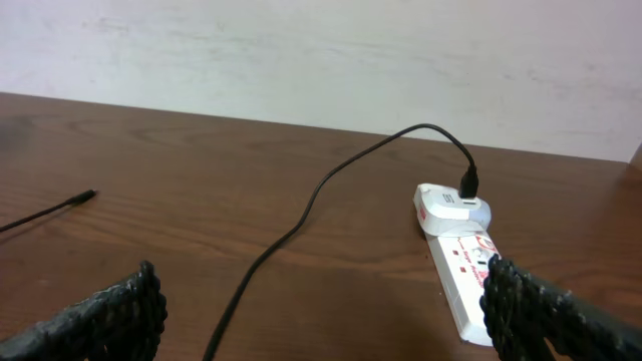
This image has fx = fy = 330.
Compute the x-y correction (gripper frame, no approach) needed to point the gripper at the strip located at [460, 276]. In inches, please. It's 5.1 inches to the right and 5.2 inches down in the gripper's frame.
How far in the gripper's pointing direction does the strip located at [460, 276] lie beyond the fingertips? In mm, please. 160 millimeters from the fingertips.
